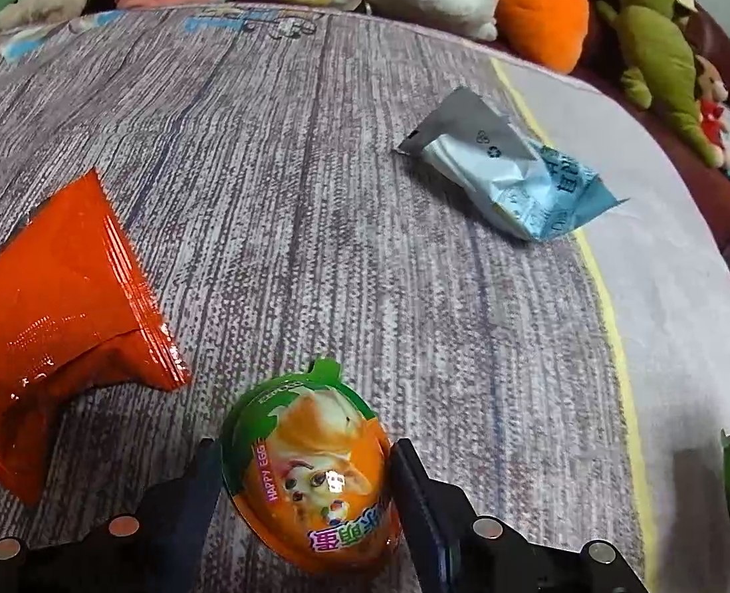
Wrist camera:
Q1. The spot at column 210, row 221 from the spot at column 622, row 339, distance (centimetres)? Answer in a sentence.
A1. The actual distance between the spot at column 210, row 221 and the spot at column 622, row 339 is close to 21.6 cm.

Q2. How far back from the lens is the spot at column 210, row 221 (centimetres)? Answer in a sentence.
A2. Looking through the camera, the spot at column 210, row 221 is about 16.7 cm away.

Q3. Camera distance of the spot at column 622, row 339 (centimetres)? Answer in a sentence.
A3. Measured from the camera, the spot at column 622, row 339 is 19.2 cm away.

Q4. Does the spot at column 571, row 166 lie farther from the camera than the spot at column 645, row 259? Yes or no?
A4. no

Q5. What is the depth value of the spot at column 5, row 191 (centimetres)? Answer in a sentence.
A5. The spot at column 5, row 191 appears at a camera distance of 15.4 cm.

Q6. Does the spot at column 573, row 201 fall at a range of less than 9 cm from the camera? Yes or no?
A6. no

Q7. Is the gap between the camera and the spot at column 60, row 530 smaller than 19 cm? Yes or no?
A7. yes

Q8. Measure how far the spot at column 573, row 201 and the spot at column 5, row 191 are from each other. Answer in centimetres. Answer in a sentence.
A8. The direct distance between the spot at column 573, row 201 and the spot at column 5, row 191 works out to 30.3 cm.

